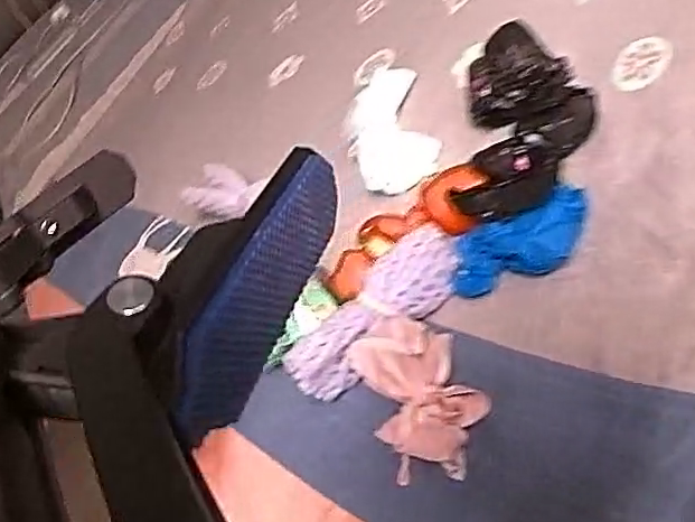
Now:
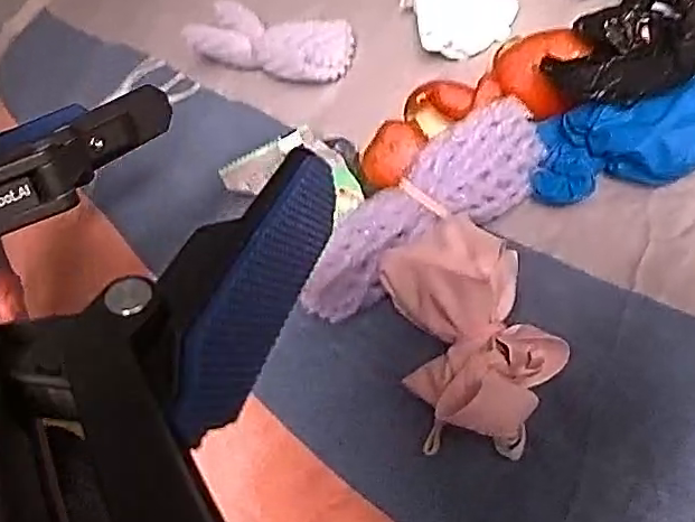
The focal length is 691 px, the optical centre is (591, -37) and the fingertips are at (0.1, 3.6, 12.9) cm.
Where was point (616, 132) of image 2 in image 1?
[502, 240]
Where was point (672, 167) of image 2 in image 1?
[546, 261]
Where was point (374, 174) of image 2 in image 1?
[340, 290]
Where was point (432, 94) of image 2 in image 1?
[375, 226]
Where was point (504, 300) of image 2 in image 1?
[441, 370]
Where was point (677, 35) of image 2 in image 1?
[543, 160]
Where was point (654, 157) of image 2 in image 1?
[531, 255]
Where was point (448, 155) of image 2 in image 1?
[388, 270]
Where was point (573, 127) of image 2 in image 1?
[478, 239]
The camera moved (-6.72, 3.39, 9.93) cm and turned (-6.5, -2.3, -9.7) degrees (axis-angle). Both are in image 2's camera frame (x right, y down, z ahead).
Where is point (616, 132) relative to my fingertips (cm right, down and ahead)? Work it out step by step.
In image 1: (502, 240)
Lens distortion: too large to triangulate
Depth ≈ 28.3 cm
Right of the camera ≈ 1.0 cm
Down from the camera ≈ 7.1 cm
Offset = (right, down, depth) - fingertips = (1.0, 7.1, 28.3) - (0.1, 3.6, 12.9) = (0.9, 3.5, 15.4) cm
Between the fingers? no
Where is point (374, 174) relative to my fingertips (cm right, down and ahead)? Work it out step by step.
In image 1: (340, 290)
Lens distortion: too large to triangulate
Depth ≈ 30.5 cm
Right of the camera ≈ -10.3 cm
Down from the camera ≈ 10.0 cm
Offset = (right, down, depth) - fingertips = (-10.3, 10.0, 30.5) - (0.1, 3.6, 12.9) = (-10.4, 6.4, 17.6) cm
Between the fingers? no
